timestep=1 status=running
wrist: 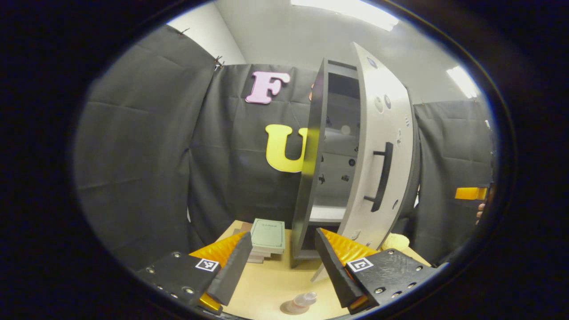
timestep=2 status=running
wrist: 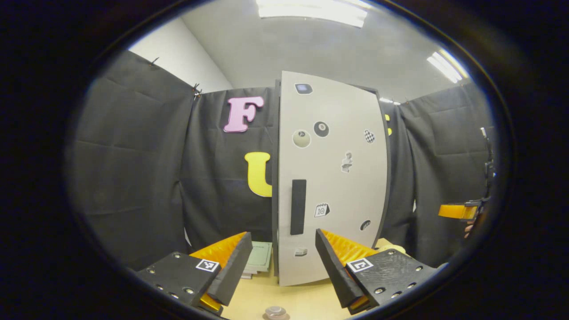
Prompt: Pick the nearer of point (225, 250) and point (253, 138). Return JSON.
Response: {"estimate": "point (225, 250)"}

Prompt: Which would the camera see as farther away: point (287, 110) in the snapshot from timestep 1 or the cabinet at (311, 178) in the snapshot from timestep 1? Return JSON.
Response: {"estimate": "point (287, 110) in the snapshot from timestep 1"}

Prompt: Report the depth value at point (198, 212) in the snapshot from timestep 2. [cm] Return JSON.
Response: {"estimate_cm": 81.8}

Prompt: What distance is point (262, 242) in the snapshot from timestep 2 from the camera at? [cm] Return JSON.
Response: {"estimate_cm": 72.5}

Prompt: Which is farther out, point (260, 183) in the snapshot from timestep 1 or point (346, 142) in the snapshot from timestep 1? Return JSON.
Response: {"estimate": "point (260, 183) in the snapshot from timestep 1"}

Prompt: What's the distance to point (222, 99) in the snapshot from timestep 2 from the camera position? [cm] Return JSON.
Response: {"estimate_cm": 95.3}

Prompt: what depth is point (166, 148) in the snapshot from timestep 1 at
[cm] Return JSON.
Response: {"estimate_cm": 59.4}

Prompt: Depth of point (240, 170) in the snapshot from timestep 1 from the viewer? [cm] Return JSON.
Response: {"estimate_cm": 84.7}

